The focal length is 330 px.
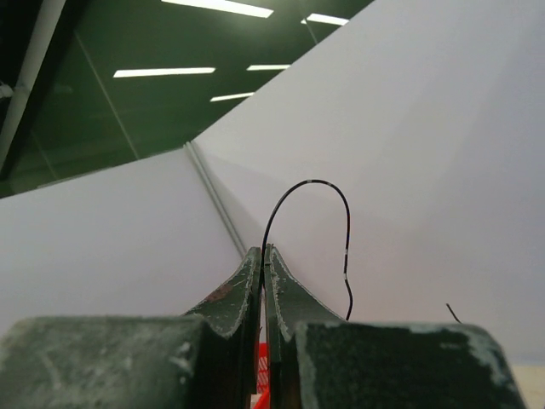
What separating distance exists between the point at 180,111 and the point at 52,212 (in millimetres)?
1354

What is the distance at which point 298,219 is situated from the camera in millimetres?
1091

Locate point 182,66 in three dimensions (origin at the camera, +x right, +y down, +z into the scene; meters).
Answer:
(-0.529, -0.832, 1.956)

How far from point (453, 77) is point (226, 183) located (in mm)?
792

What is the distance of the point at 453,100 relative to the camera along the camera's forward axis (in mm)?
713

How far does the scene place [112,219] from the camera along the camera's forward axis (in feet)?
3.259

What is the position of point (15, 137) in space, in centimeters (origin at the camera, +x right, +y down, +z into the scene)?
(-220.0, -59.7, 282.6)

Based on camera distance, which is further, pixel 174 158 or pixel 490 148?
pixel 174 158

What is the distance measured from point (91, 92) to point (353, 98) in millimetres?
1743

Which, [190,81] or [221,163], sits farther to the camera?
[190,81]

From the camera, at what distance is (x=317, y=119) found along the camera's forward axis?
0.925m

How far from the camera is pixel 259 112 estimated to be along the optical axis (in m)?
1.035

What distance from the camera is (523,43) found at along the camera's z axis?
2.013 feet

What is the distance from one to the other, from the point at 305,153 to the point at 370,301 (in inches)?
19.55

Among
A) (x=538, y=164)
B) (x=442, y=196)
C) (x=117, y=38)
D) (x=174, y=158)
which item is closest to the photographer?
(x=538, y=164)

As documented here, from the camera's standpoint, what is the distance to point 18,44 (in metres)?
1.928

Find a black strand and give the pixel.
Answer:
(311, 181)

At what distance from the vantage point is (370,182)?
89.4 centimetres
